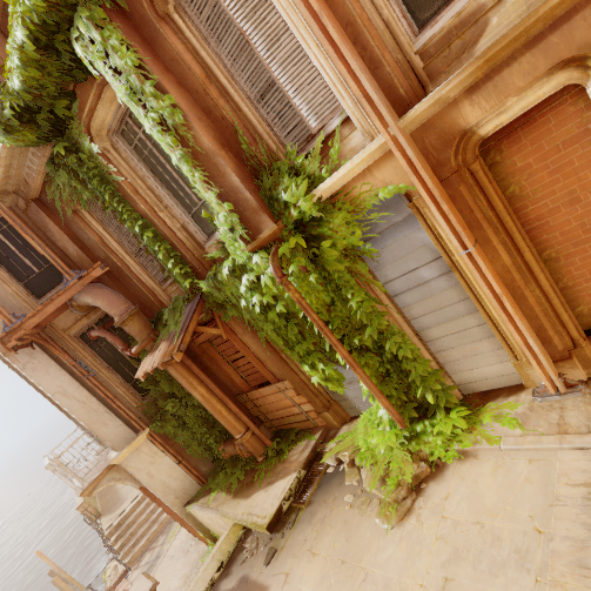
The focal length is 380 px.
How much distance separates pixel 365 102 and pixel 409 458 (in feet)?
18.1

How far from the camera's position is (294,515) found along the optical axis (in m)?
7.45

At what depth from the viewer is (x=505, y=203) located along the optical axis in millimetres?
4917

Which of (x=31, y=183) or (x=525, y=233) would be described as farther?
(x=31, y=183)

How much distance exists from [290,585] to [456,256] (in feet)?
19.8

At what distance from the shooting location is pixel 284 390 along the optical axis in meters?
9.08

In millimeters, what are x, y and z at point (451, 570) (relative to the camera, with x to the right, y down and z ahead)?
(2026, 3568, 4529)

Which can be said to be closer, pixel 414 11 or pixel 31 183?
pixel 414 11

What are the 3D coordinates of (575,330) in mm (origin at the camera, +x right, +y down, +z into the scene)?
(4057, 521, 5228)

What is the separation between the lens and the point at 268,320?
23.9ft

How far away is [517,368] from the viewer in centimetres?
592

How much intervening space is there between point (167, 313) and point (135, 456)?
488 centimetres

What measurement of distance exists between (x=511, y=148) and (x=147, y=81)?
504 cm

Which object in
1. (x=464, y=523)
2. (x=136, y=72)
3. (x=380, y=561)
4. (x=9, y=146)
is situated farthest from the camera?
(x=9, y=146)

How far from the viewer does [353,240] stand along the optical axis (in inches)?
233

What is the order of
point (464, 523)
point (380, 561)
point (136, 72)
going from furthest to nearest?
point (136, 72)
point (380, 561)
point (464, 523)

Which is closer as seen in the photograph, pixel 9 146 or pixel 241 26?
pixel 241 26

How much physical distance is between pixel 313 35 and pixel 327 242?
2627 millimetres

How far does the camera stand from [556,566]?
3706 mm

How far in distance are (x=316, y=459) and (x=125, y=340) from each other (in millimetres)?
6605

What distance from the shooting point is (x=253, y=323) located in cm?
809

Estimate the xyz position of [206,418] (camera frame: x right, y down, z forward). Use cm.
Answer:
(-258, 362, 1084)

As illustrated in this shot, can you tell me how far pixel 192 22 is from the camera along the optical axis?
5.64 metres
